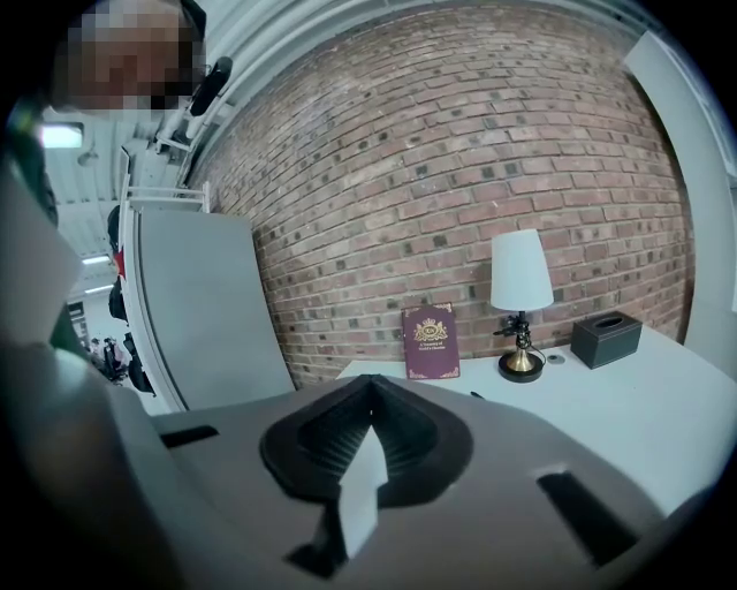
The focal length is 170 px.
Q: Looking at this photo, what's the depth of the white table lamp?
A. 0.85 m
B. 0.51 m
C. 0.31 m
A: C.
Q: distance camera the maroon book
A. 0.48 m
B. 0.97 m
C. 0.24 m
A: A.
